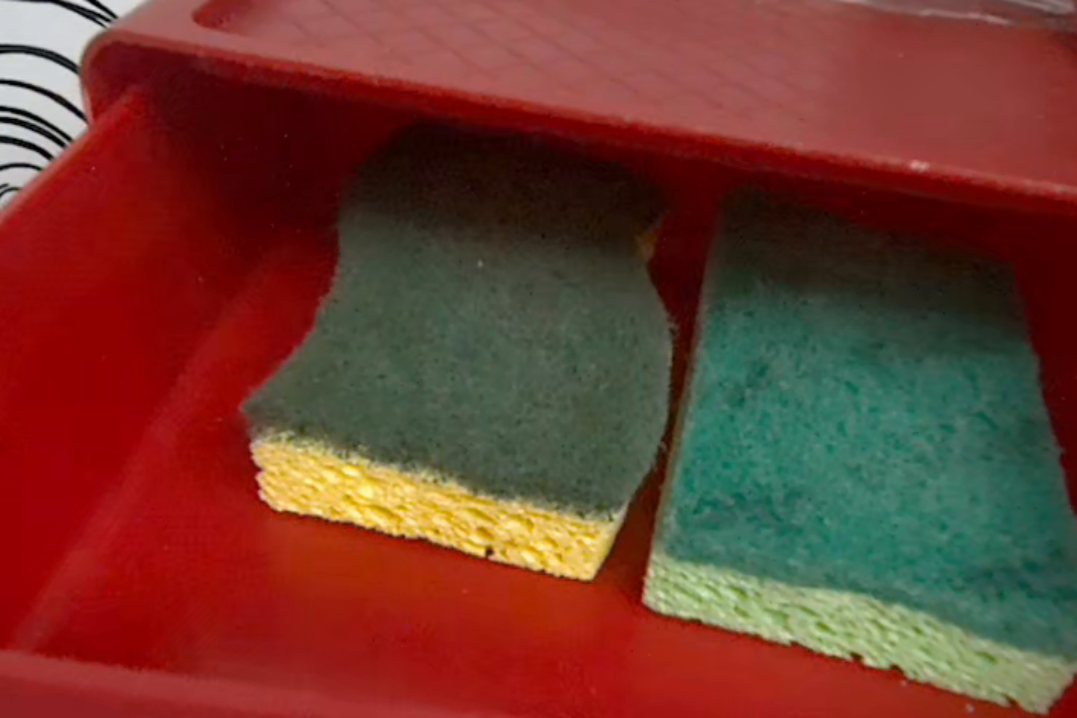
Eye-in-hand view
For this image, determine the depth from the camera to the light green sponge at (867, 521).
16.9 cm.
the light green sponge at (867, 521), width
6.7 cm.
